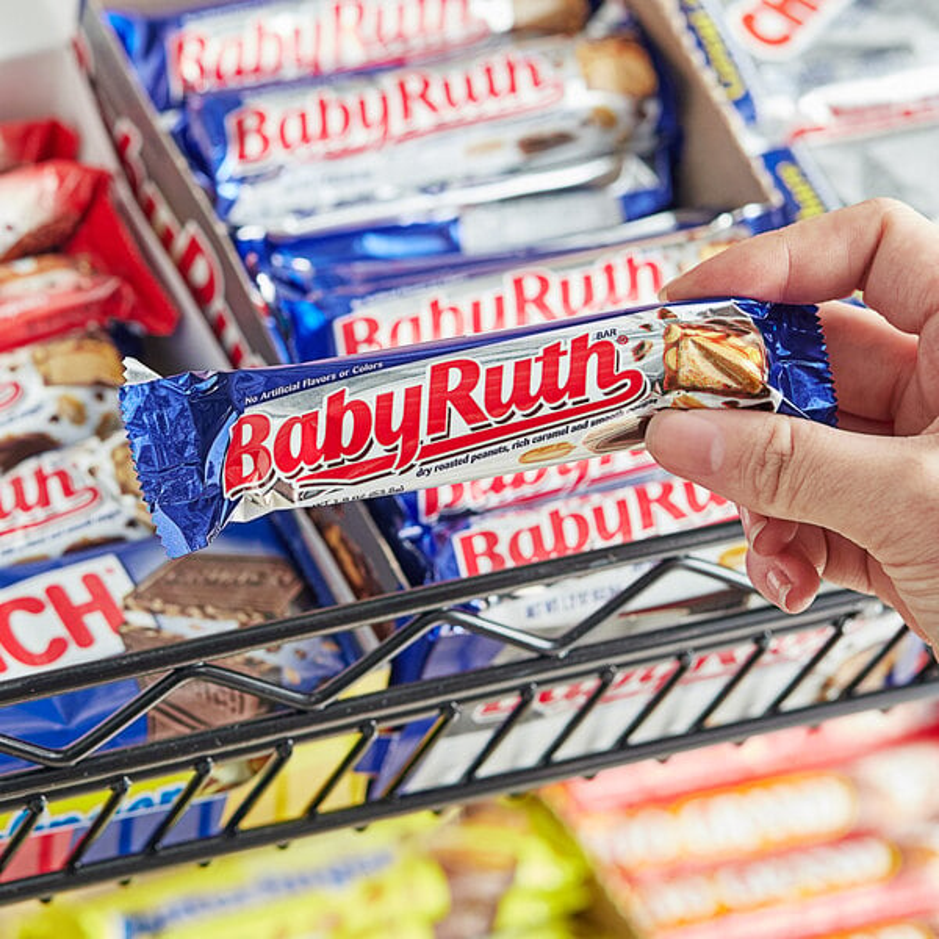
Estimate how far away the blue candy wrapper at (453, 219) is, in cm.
91.2
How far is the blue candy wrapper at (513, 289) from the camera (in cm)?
85.8
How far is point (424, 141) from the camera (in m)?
0.918
